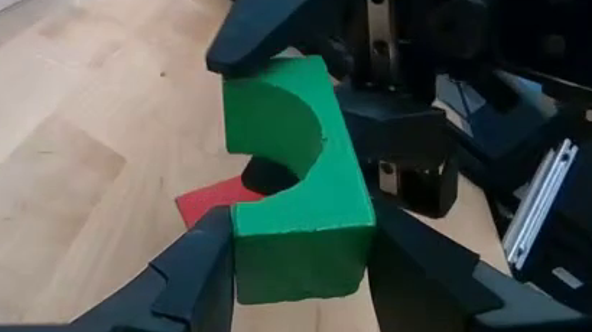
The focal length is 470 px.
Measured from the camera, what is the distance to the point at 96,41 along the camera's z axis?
30.4 centimetres

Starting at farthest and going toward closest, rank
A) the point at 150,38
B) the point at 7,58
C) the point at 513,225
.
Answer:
the point at 513,225 → the point at 150,38 → the point at 7,58

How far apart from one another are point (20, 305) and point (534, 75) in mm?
210

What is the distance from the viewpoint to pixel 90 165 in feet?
0.786

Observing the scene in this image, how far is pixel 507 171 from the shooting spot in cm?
59.6

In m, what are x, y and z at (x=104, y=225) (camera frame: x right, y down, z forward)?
(-0.095, 0.030, 0.224)

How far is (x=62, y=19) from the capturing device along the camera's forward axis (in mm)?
295

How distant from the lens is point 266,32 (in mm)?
121

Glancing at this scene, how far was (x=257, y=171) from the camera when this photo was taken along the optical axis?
150 millimetres

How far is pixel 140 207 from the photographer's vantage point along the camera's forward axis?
9.69 inches

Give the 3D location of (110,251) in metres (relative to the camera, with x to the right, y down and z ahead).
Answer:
(-0.089, 0.041, 0.218)

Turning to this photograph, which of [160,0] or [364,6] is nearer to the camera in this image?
[364,6]

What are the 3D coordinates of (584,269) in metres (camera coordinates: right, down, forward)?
(0.376, 0.135, 0.661)

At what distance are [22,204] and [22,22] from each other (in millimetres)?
133

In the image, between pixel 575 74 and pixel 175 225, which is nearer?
pixel 575 74

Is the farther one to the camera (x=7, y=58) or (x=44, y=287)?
(x=7, y=58)

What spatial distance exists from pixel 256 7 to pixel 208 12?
33.1 cm

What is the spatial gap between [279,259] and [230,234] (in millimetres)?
16

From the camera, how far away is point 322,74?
0.424 feet

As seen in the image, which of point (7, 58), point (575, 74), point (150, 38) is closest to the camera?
point (575, 74)

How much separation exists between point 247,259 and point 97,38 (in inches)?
10.44

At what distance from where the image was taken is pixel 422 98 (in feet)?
0.618

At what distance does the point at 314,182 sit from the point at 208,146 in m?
0.220
